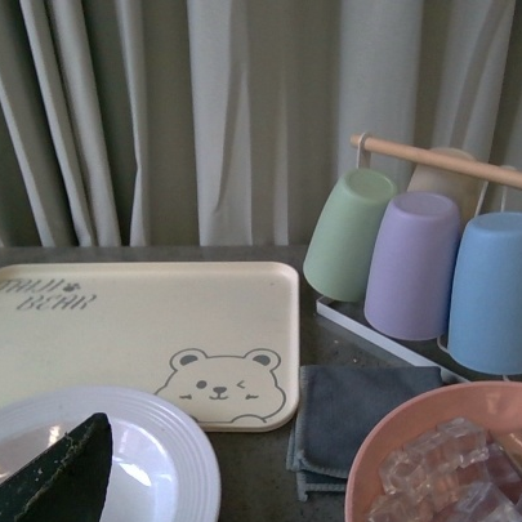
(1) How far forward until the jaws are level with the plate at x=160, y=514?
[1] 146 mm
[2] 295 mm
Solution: [1]
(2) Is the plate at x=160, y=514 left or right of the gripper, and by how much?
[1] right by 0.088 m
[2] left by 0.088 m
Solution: [2]
